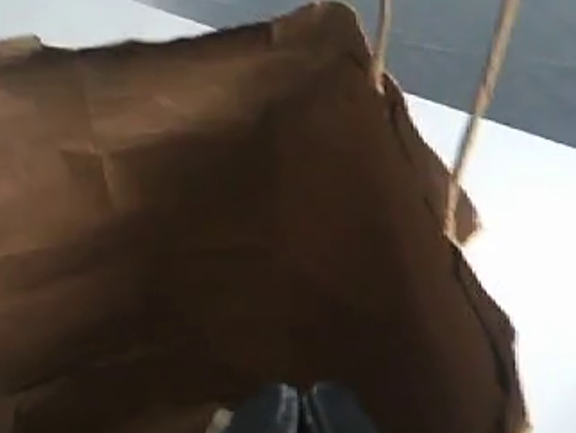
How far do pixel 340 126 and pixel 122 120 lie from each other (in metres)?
0.08

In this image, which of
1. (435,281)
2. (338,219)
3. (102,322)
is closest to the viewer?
(435,281)

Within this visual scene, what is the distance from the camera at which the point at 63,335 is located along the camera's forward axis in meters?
0.41

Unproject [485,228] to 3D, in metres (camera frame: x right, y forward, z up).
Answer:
(0.132, 0.590, -0.008)

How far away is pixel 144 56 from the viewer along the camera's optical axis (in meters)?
0.32

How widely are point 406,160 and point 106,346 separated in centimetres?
22.2

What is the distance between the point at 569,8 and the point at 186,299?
1.941 ft

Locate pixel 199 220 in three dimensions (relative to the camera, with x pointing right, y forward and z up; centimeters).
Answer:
(-3.8, 38.0, -0.2)

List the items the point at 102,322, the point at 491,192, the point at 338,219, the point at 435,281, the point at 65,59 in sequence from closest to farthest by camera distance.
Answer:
the point at 435,281
the point at 65,59
the point at 338,219
the point at 102,322
the point at 491,192

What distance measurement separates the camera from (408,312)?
0.31 metres

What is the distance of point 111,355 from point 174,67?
0.17 m

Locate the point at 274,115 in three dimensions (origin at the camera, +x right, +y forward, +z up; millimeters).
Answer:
(-5, 342, 39)

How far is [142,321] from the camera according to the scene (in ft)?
1.40

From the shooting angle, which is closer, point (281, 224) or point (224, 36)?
point (224, 36)

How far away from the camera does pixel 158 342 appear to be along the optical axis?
1.451 ft

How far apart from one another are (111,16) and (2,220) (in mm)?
501

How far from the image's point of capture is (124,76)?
0.32 metres

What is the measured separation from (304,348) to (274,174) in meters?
0.11

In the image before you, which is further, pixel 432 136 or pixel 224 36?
pixel 432 136

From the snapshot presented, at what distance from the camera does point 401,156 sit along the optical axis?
273mm

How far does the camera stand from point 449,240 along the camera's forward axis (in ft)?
0.74

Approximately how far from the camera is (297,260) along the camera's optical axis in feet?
1.29

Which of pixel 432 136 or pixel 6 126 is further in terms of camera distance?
pixel 432 136
